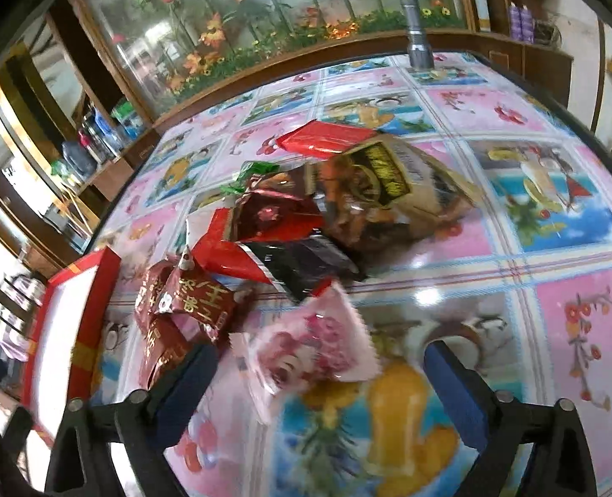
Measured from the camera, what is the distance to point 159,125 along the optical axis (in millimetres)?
1207

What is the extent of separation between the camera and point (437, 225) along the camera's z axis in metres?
0.14

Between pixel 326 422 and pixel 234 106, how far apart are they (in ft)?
1.91

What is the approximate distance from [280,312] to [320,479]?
0.10 m

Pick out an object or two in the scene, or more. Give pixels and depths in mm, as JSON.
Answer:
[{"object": "black packet", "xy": [308, 265], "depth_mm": 126}, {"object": "brown bag", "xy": [388, 189], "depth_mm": 139}, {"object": "pink packet", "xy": [313, 354], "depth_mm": 110}]

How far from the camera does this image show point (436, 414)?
89 mm

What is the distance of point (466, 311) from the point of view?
114mm

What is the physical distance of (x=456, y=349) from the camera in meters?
0.10

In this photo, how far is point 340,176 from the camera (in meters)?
0.14

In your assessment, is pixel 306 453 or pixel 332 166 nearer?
pixel 306 453

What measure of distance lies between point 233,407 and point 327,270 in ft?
0.32

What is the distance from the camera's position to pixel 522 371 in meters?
0.08

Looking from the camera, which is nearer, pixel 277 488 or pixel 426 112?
pixel 277 488

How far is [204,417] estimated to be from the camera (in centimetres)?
12.5

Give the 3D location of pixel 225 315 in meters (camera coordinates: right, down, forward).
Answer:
(-0.050, 0.040, 0.150)

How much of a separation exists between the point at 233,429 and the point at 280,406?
0.110ft

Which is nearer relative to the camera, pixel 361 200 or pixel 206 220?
pixel 361 200

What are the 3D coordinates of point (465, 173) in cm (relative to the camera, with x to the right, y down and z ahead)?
(12.5, -6.3, 17.1)
